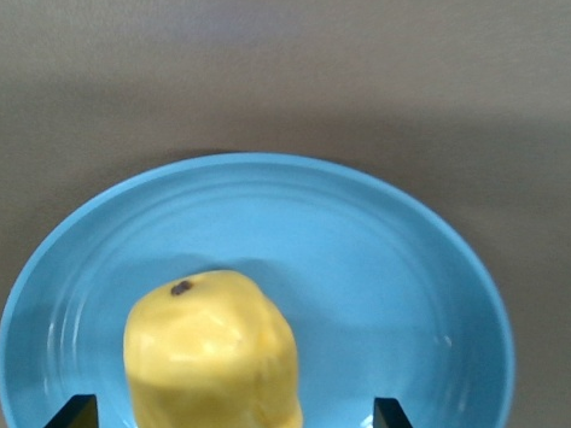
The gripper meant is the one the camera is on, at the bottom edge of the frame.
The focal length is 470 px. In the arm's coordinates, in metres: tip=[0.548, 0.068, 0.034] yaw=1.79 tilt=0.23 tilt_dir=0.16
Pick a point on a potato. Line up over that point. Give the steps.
Potato: at (210, 376)
Where the gripper would land: (240, 408)
Error right in the image: about -0.008 m
Error up in the image: about 0.020 m
Image right, in the arm's axes = (cos(yaw), sin(yaw)) = (cos(1.79), sin(1.79)) = (-0.217, 0.976)
Image up, in the arm's axes = (-sin(yaw), cos(yaw)) = (-0.976, -0.217)
Move = error right * image right + error up * image up = -0.008 * (-0.217, 0.976) + 0.020 * (-0.976, -0.217) = (-0.018, -0.012) m
New position = tip + move = (0.548, 0.068) + (-0.018, -0.012) = (0.530, 0.056) m
Distance to move = sqrt((-0.018)^2 + (-0.012)^2) = 0.022 m
Lined up before the move (within 0.02 m)? 0.022 >= 0.02, so no
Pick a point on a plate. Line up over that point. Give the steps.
Plate: at (389, 298)
Where the gripper would land: (240, 408)
Error right in the image: about 0.057 m
Error up in the image: about 0.027 m
Image right, in the arm's axes = (cos(yaw), sin(yaw)) = (cos(1.79), sin(1.79)) = (-0.217, 0.976)
Image up, in the arm's axes = (-sin(yaw), cos(yaw)) = (-0.976, -0.217)
Move = error right * image right + error up * image up = 0.057 * (-0.217, 0.976) + 0.027 * (-0.976, -0.217) = (-0.039, 0.050) m
New position = tip + move = (0.548, 0.068) + (-0.039, 0.050) = (0.509, 0.118) m
Distance to move = sqrt((-0.039)^2 + 0.050^2) = 0.063 m
Lined up before the move (within 0.02 m)? 0.063 >= 0.02, so no
